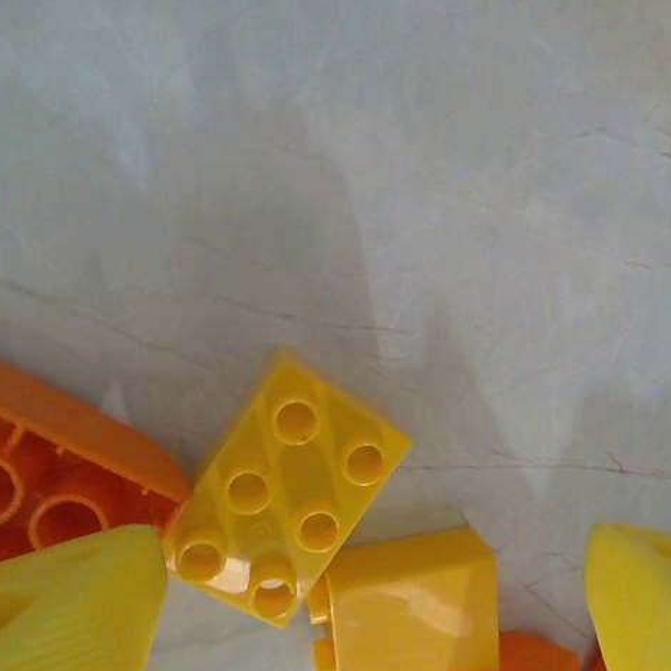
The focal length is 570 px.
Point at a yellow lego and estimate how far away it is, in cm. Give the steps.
Position in the image: (288, 479)
Endpoints: (212, 593), (345, 394)
Size in the image = √((345 - 212)² + (593 - 394)²) = 239 px
Actual size ≈ 4.9 cm
Depth = focal length × actual size / size in the image = 570 × 4.9 / 239 = 11.7 cm
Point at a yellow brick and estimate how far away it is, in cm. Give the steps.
Position in the image: (407, 605)
Endpoints: (310, 610), (496, 604)
Size in the image = √((496 - 310)² + (610 - 604)²) = 186 px
Actual size ≈ 4.3 cm
Depth = focal length × actual size / size in the image = 570 × 4.3 / 186 = 13.2 cm
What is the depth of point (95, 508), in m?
0.096
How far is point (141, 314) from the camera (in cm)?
11.8
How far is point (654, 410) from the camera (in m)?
0.147
